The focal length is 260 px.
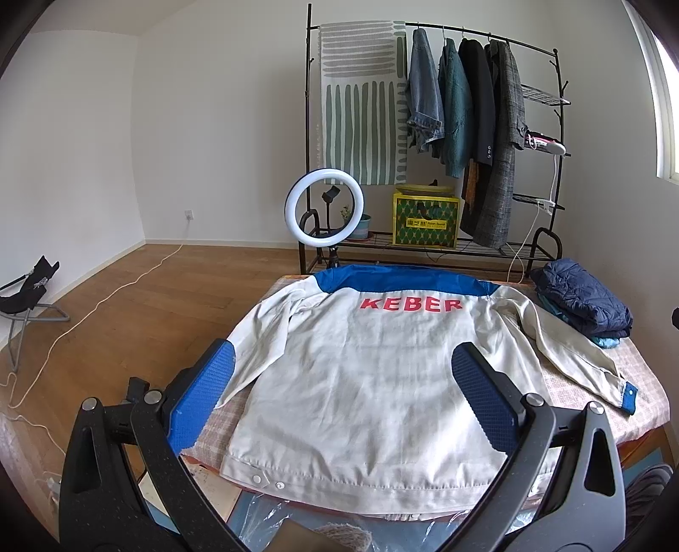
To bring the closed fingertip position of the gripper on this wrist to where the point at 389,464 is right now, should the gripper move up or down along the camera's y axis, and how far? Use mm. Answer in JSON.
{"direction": "down", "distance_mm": 232}

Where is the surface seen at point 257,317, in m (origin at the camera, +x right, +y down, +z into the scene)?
(-0.204, 0.121, 0.615)

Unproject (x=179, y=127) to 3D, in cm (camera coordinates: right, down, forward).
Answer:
(-130.2, -114.2, 159.2)

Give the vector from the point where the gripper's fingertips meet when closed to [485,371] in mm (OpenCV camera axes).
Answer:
(55, 4, -48)

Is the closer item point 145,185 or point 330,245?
point 330,245

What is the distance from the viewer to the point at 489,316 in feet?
1.836

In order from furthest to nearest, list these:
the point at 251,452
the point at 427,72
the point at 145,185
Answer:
the point at 145,185, the point at 427,72, the point at 251,452

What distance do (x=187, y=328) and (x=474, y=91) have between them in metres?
1.630

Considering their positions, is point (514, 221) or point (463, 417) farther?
point (514, 221)

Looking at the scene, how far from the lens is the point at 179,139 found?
1.639m

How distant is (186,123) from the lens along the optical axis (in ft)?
5.163

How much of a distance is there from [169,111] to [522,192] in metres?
2.741

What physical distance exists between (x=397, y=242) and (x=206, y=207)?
1530mm

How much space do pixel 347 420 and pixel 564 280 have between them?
0.702 metres

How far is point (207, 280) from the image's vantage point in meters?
1.467

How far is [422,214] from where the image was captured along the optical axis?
3.850ft

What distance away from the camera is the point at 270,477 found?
28.0 cm

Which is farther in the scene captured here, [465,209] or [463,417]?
[465,209]

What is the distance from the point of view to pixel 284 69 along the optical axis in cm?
130.9

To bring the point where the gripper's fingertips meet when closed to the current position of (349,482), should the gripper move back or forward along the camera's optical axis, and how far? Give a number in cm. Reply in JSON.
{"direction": "forward", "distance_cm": 13.4}

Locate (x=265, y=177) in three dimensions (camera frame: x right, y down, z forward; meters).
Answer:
(-0.515, -0.628, 1.678)

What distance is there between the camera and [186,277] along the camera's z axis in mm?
1505

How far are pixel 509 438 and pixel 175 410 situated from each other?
0.105 m

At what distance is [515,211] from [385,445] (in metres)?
1.634

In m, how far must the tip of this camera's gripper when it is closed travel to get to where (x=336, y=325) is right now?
0.476

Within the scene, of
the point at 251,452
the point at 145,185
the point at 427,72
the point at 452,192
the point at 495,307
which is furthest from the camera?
the point at 145,185

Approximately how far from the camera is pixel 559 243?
40.52 inches
